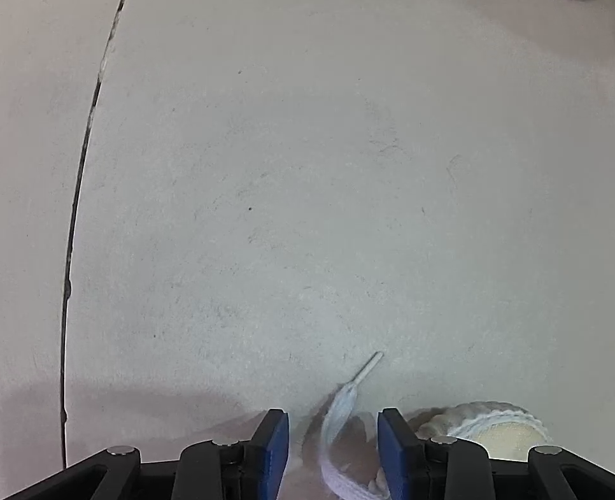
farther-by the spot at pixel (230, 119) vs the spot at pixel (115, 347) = 36 mm
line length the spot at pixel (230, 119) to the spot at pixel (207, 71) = 28 mm
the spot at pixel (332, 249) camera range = 193 mm
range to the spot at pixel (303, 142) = 203 mm
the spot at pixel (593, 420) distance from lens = 205 mm
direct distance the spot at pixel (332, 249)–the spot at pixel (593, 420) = 162 mm
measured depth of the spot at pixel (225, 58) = 205 mm
